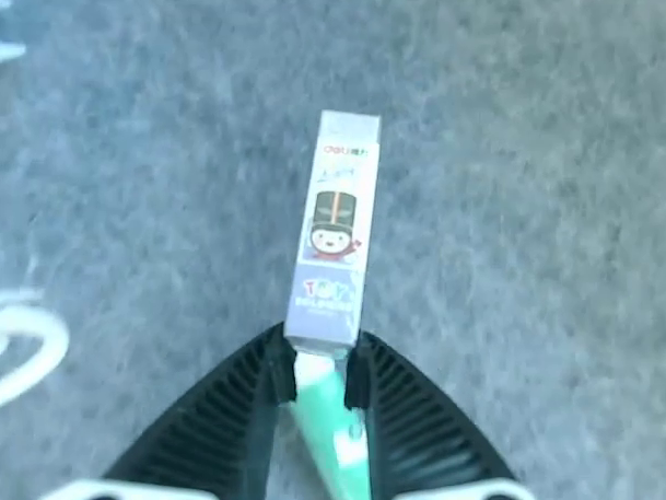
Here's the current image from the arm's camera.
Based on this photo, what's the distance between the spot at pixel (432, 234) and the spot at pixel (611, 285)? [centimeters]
Roughly 6.4 cm.
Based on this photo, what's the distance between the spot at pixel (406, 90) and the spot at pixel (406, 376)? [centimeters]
Roughly 10.2 cm.
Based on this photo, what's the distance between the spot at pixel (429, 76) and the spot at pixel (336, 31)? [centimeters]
Roughly 3.5 cm.
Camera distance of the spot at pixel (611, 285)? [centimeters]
Roughly 16.7 cm.
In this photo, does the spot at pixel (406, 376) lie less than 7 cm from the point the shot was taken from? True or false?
False.
